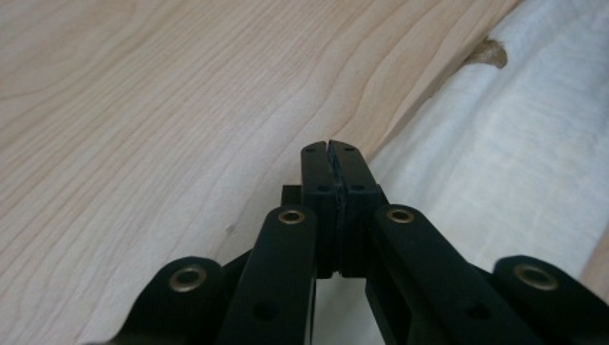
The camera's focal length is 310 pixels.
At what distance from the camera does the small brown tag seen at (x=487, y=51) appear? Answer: 6.0 in
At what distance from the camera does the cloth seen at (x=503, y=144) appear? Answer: 5.4 in
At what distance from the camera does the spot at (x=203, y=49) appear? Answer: 6.0 in
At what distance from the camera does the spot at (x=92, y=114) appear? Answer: 5.4 in
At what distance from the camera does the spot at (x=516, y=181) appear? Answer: 5.1 in
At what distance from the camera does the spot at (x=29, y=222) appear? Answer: 4.8 in
